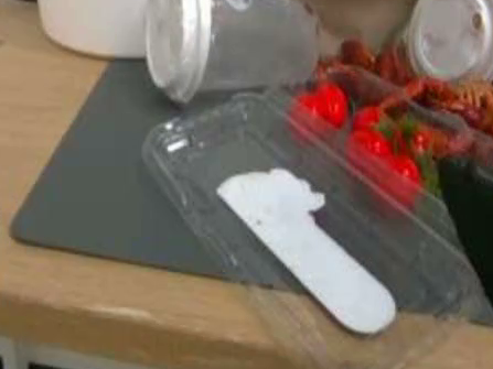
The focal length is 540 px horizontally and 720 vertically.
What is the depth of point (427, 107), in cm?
41.1
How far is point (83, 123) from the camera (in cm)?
40.6
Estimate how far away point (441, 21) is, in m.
0.471
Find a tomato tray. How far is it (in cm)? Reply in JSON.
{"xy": [321, 229], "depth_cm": 30.9}
